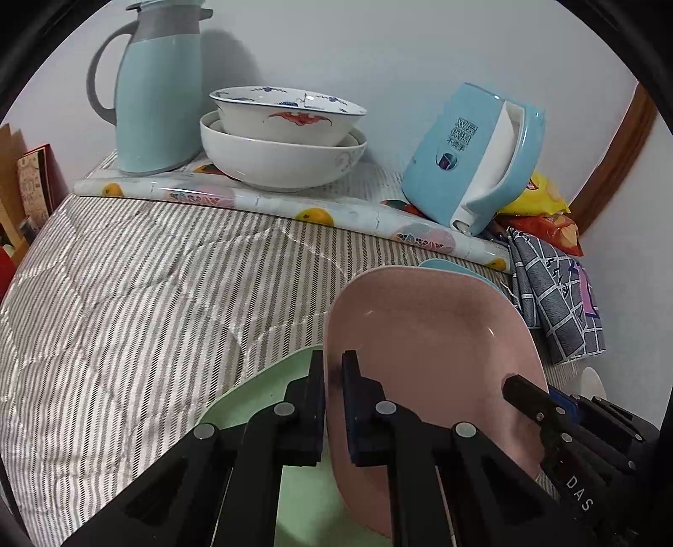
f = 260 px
What's the camera depth reading for the point at (322, 75)? A rough figure will do.

~274 millimeters.

For this image, determine the depth of the point at (304, 165). A rough figure will do.

~213 millimeters.

Compare the depth of the point at (398, 126) and the point at (367, 438). Which is farther?

The point at (398, 126).

How far is the point at (155, 429) from where the picture was taken? A rough figure will do.

~122 millimeters.

Determine whether the point at (375, 406) is located at a distance greater than 41 millimeters from the camera. Answer yes or no.

Yes.

What's the camera's distance to the point at (412, 371)? A rough figure will do.

~141 millimeters.

